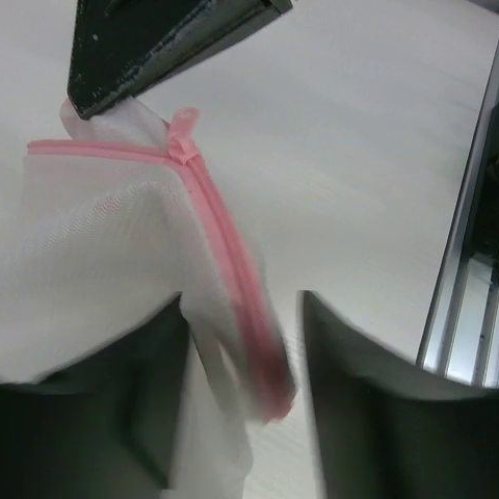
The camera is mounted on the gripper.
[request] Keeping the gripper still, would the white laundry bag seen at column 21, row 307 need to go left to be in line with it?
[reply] no
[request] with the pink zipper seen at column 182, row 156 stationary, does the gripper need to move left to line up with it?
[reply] yes
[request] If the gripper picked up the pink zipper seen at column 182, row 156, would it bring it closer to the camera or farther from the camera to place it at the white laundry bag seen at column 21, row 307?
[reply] farther
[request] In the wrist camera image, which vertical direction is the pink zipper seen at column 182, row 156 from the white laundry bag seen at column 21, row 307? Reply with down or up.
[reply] up
